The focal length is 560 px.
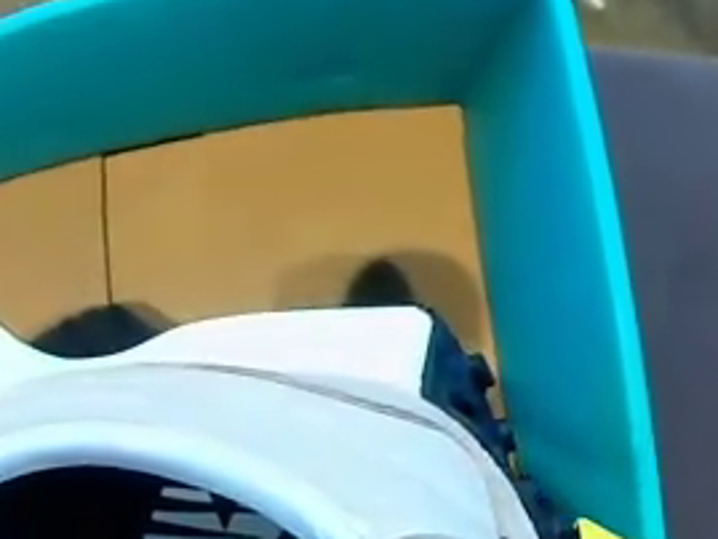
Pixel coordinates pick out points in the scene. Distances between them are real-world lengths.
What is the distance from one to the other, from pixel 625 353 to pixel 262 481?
5.30 inches

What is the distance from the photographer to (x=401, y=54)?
0.815 ft

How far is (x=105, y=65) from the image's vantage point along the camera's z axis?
21.3 cm

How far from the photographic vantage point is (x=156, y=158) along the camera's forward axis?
0.303 m

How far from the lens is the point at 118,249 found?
295 mm

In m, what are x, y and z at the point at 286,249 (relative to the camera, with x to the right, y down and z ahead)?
(-0.039, -0.011, 0.300)

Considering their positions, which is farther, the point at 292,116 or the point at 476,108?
the point at 292,116

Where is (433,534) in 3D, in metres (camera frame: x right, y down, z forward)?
(0.008, 0.035, 0.069)

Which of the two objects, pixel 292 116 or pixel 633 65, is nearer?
pixel 292 116

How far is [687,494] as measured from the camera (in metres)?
0.294

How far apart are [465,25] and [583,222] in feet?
0.345

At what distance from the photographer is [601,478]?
0.613ft

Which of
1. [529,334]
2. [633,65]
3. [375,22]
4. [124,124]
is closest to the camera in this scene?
[375,22]

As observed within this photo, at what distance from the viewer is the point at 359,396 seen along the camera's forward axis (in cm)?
9.2

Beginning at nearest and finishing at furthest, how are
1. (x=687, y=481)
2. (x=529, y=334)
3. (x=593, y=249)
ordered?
(x=593, y=249)
(x=529, y=334)
(x=687, y=481)

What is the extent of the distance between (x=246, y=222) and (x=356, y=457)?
0.237 m

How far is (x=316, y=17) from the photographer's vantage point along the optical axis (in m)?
0.211

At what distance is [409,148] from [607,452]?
19.6 cm

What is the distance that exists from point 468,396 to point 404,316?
2.4cm

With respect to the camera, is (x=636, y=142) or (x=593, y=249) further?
(x=636, y=142)

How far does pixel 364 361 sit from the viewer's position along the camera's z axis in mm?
117

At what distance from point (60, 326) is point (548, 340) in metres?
0.261

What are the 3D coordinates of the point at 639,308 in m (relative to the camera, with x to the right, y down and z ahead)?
(0.171, 0.023, 0.314)
